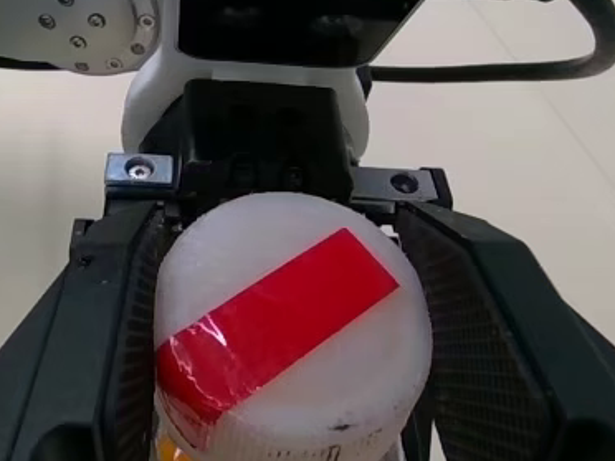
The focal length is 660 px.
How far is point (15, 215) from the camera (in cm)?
32.8
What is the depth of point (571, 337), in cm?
6.6
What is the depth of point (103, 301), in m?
0.073
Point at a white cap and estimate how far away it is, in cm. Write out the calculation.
Position in the image: (290, 342)
Opposite edges: (156, 345), (430, 345)
Size in the image = 430 - 156 = 274 px
True size ~ 3.5 cm
Depth = focal length * true size / size in the image = 660 * 3.5 / 274 = 8.4 cm
